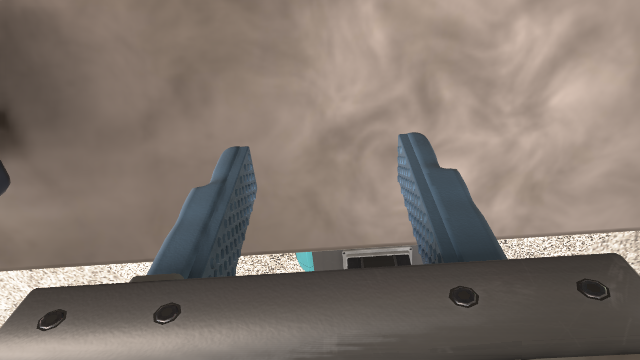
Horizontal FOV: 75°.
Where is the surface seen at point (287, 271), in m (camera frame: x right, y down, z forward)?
(-0.116, 0.328, 1.496)

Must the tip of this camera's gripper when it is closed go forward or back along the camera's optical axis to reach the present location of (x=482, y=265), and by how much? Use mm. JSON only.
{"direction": "back", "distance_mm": 89}

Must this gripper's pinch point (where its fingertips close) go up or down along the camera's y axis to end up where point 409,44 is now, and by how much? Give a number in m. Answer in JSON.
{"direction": "up", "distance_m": 0.078}

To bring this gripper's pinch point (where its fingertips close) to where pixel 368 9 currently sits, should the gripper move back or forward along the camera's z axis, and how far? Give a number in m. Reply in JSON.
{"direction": "forward", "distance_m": 0.088}

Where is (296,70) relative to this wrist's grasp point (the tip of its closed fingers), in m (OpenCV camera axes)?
(-0.017, -0.064, 0.108)

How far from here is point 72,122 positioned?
0.29 m

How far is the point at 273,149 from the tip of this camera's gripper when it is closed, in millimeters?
142

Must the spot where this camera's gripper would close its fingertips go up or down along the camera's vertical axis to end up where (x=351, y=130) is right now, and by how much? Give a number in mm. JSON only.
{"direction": "up", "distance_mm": 28}

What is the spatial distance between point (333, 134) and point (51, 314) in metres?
0.23

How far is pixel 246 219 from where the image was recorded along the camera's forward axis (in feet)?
0.48

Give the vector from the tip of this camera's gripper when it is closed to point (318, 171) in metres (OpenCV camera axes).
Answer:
(-0.003, 0.001, 0.146)

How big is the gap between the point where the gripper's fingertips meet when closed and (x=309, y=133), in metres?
0.13

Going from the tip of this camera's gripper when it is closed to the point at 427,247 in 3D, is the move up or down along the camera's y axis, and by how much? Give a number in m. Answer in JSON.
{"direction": "down", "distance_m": 0.025}

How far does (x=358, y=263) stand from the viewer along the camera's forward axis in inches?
41.77

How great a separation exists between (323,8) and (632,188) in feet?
0.87

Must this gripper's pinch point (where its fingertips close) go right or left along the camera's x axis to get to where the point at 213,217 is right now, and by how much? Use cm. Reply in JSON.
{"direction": "left", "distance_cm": 3.3}

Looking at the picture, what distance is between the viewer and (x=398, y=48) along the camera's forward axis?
0.26 meters

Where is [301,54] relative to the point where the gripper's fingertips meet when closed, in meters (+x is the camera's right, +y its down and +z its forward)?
(-0.014, -0.073, 0.102)

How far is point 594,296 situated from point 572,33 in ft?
0.81

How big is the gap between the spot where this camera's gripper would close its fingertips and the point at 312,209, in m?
0.17
